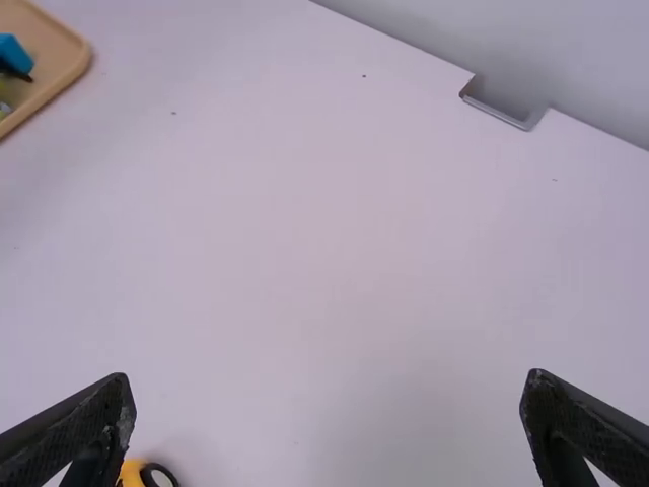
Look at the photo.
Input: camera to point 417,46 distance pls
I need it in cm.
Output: 38.0 centimetres
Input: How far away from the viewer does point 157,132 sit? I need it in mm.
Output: 352 millimetres
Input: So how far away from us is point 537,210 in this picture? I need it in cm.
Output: 27.8 centimetres
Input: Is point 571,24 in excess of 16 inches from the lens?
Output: no
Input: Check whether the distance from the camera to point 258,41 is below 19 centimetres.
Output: no
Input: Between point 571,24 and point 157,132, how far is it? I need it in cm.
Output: 33.5 centimetres
